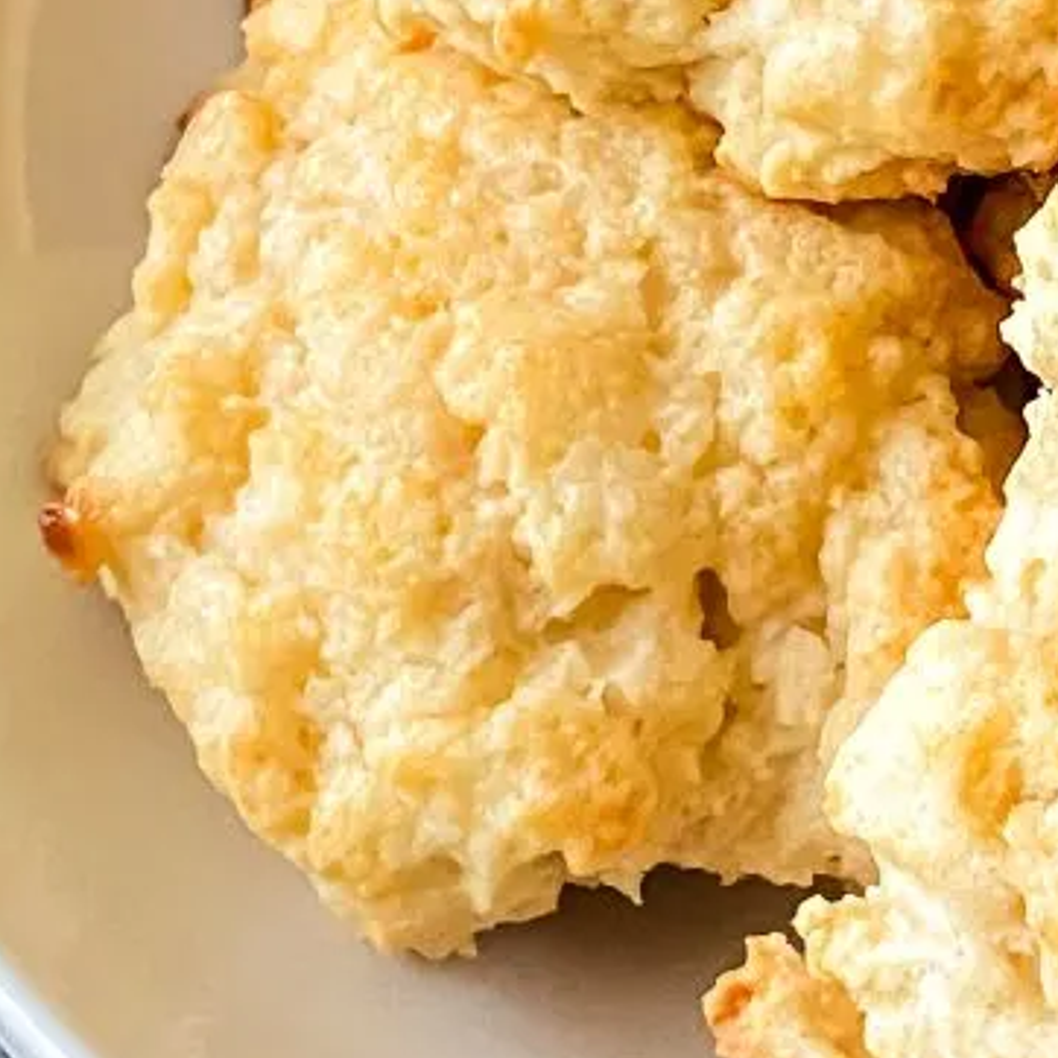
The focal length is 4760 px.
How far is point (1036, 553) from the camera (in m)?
0.234
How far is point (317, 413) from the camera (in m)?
0.256
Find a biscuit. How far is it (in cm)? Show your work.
Pixel: (512, 474)
Opposite edges: (153, 194), (863, 860)
Span in the image = √((863 − 153)² + (860 − 194)²) = 973 px
Real span ≈ 5.2 cm
Depth = focal length × real span ÷ span in the image = 4760 × 5.2 ÷ 973 = 25.4 cm
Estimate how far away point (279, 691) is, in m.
0.255
